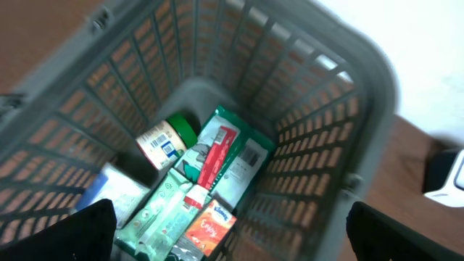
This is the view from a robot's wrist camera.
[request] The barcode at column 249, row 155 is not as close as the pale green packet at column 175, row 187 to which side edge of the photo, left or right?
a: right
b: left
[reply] b: left
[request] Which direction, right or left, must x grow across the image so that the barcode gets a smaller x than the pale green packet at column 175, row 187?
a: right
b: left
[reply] b: left
